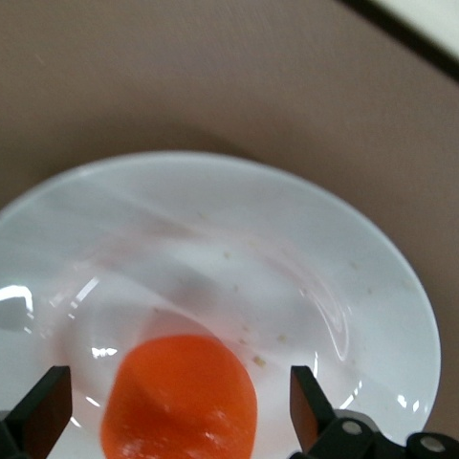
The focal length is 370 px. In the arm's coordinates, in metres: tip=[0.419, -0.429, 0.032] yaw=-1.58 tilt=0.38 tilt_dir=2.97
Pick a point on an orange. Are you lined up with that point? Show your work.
Orange: pixel (180, 402)
Going straight down, the gripper lands at: (183, 361)
Gap right in the picture ≈ 0.000 m
Gap up in the picture ≈ -0.007 m
Picture right, in the arm's axes = (cos(yaw), sin(yaw)) = (cos(-1.58), sin(-1.58)) = (-0.009, -1.000)
Picture up, in the arm's axes = (-sin(yaw), cos(yaw)) = (1.000, -0.009)
Move = gap right × picture right + gap up × picture up = 0.000 × (-0.009, -1.000) + (-0.007) × (1.000, -0.009) = (-0.007, 0.000) m
Goal = tip + move = (0.419, -0.429) + (-0.007, 0.000) = (0.412, -0.429) m
Distance to move = √((-0.007)² + 0.000²) = 0.007 m
Lined up (within 0.02 m)? 0.007 < 0.02, so yes
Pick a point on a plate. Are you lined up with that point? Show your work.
Plate: pixel (183, 229)
Going straight down, the gripper lands at: (183, 361)
Gap right in the picture ≈ -0.001 m
Gap up in the picture ≈ 0.057 m
Picture right, in the arm's axes = (cos(yaw), sin(yaw)) = (cos(-1.58), sin(-1.58)) = (-0.009, -1.000)
Picture up, in the arm's axes = (-sin(yaw), cos(yaw)) = (1.000, -0.009)
Move = gap right × picture right + gap up × picture up = -0.001 × (-0.009, -1.000) + 0.057 × (1.000, -0.009) = (0.057, 0.000) m
Goal = tip + move = (0.419, -0.429) + (0.057, 0.000) = (0.476, -0.429) m
Distance to move = √(0.057² + 0.000²) = 0.057 m
Lined up (within 0.02 m)? 0.057 ≥ 0.02, so no
